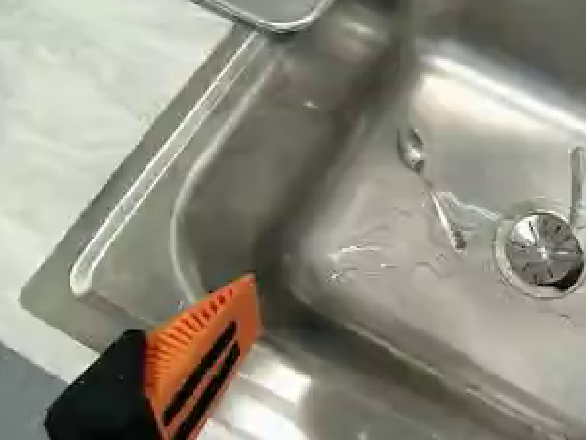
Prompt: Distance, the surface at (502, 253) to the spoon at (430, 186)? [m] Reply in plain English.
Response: Roughly 0.112 metres.

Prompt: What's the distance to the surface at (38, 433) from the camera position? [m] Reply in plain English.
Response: Maybe 1.233 metres.

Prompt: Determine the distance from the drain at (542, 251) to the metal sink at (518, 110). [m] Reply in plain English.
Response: Roughly 0.170 metres in a straight line.

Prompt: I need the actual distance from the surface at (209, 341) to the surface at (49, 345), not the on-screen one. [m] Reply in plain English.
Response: Around 0.222 metres, point to point.

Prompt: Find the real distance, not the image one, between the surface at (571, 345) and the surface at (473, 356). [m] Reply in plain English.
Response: That's roughly 0.106 metres.

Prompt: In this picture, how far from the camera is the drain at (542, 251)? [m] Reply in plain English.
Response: The depth is 0.481 metres.

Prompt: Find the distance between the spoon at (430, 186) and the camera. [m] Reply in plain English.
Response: 0.521 metres.

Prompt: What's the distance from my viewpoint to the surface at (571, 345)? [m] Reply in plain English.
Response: It's about 0.446 metres away.

